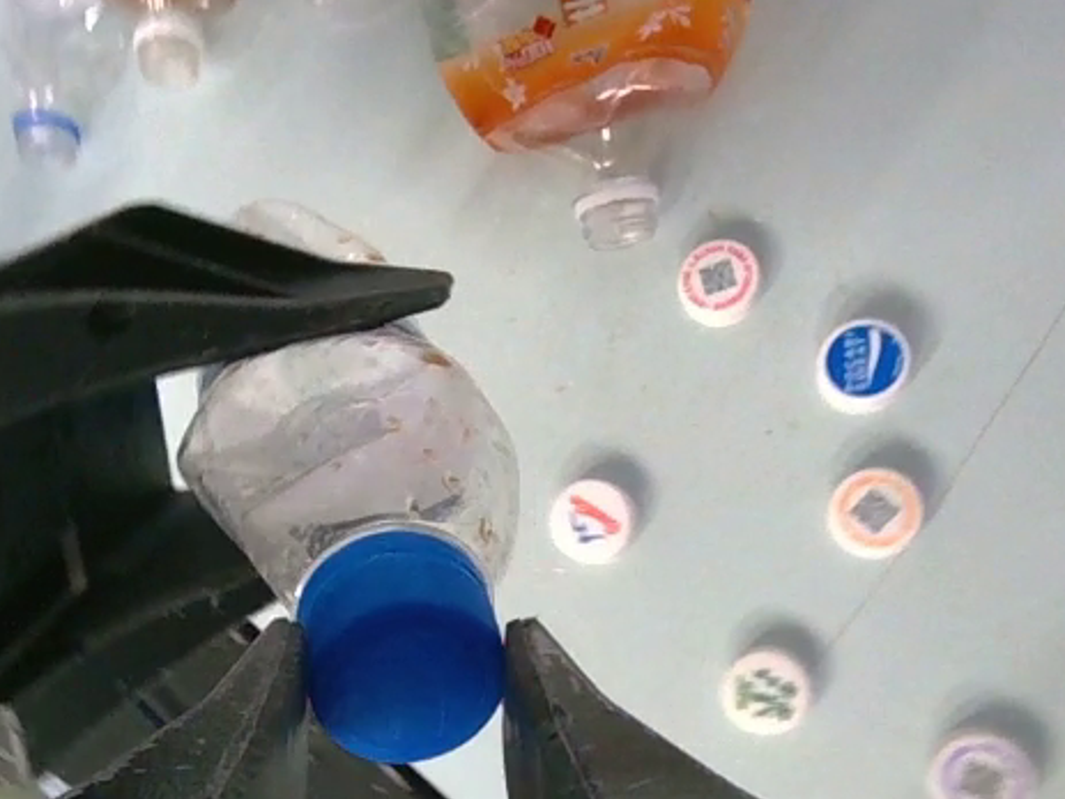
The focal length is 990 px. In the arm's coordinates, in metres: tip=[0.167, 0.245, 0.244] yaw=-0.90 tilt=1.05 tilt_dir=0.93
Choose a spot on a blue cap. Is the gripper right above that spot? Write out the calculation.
Blue cap: pixel (394, 604)
Where the gripper would land: (408, 643)
Error right in the image ≈ 0.004 m
Error up in the image ≈ 0.005 m
Image right, in the arm's axes = (cos(yaw), sin(yaw)) = (cos(-0.90), sin(-0.90)) = (0.622, -0.783)
Image up, in the arm's axes = (-sin(yaw), cos(yaw)) = (0.783, 0.622)
Move = error right * image right + error up * image up = 0.004 * (0.622, -0.783) + 0.005 * (0.783, 0.622) = (0.006, 0.000) m
Target = tip + move = (0.167, 0.245) + (0.006, 0.000) = (0.173, 0.245) m
Length of the move = sqrt(0.006^2 + 0.000^2) = 0.006 m
Lined up (within 0.02 m)? 0.006 < 0.02, so yes
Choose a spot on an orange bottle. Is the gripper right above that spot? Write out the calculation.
Orange bottle: pixel (578, 51)
Where the gripper would land: (408, 643)
Error right in the image ≈ -0.022 m (measured in the arm's xy plane; from this camera angle, the point appears right of the landing spot)
Error up in the image ≈ 0.210 m
Image right, in the arm's axes = (cos(yaw), sin(yaw)) = (cos(-0.90), sin(-0.90)) = (0.622, -0.783)
Image up, in the arm's axes = (-sin(yaw), cos(yaw)) = (0.783, 0.622)
Move = error right * image right + error up * image up = -0.022 * (0.622, -0.783) + 0.210 * (0.783, 0.622) = (0.151, 0.148) m
Target = tip + move = (0.167, 0.245) + (0.151, 0.148) = (0.318, 0.393) m
Length of the move = sqrt(0.151^2 + 0.148^2) = 0.211 m
Lined up (within 0.02 m)? 0.211 >= 0.02, so no
